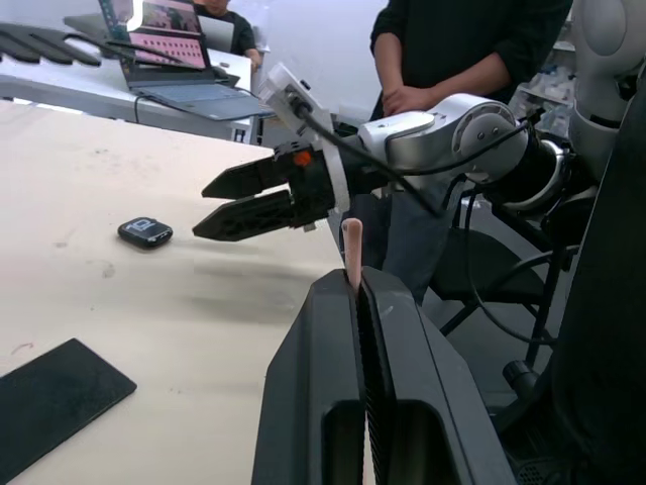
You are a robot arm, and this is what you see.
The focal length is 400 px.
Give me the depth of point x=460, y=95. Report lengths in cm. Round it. About 31 cm
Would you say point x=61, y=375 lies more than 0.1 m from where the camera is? Yes
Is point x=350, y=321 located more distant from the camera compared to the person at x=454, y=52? No
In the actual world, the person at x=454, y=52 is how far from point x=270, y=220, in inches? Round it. About 31 in
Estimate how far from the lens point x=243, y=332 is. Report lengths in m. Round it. About 0.28 m
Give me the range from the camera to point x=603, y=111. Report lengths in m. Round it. About 0.28 m
